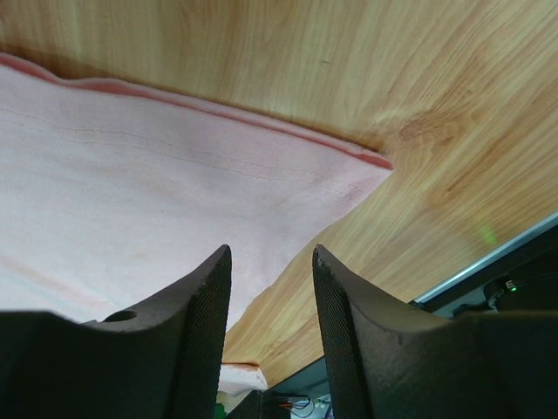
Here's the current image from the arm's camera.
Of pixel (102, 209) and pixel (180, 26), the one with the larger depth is pixel (102, 209).
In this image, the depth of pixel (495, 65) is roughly 0.114 meters.
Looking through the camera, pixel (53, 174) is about 0.145 meters away.
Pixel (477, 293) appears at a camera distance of 0.260 meters.
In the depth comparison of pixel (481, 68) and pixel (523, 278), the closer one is pixel (481, 68).
